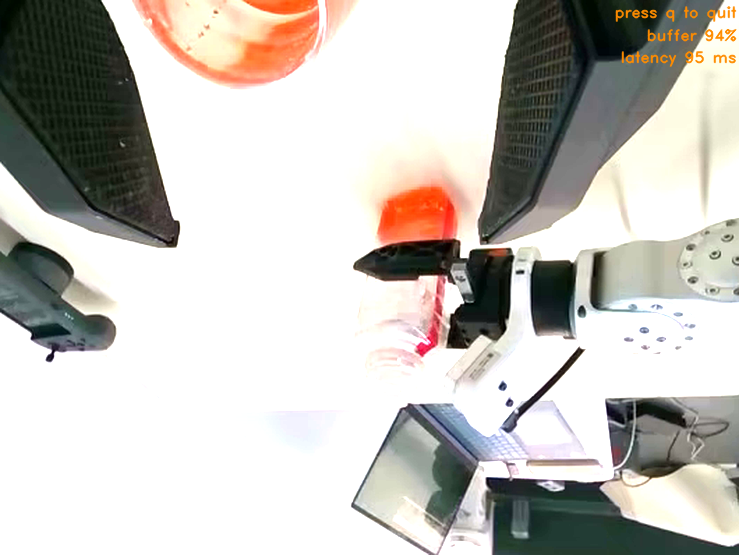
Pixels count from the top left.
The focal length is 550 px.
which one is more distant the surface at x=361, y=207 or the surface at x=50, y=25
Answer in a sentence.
Of the surface at x=361, y=207 and the surface at x=50, y=25, the camera is farther from the surface at x=361, y=207.
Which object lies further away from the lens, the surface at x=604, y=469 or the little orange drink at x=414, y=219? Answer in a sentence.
Between the surface at x=604, y=469 and the little orange drink at x=414, y=219, the more distant from the lens is the surface at x=604, y=469.
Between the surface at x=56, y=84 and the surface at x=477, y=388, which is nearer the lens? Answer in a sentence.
When the surface at x=477, y=388 and the surface at x=56, y=84 are compared by distance to the camera, the closer is the surface at x=56, y=84.
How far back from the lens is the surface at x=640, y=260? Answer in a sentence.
Relative to the camera, the surface at x=640, y=260 sits at a depth of 30.4 centimeters.
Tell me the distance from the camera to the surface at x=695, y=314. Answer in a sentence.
The range from the camera to the surface at x=695, y=314 is 28.0 centimeters.
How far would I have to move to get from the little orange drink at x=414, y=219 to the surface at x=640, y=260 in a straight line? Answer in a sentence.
The little orange drink at x=414, y=219 and the surface at x=640, y=260 are 15.5 centimeters apart.
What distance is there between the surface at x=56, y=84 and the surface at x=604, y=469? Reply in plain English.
Straight-line distance, the surface at x=56, y=84 to the surface at x=604, y=469: 117.7 centimeters.
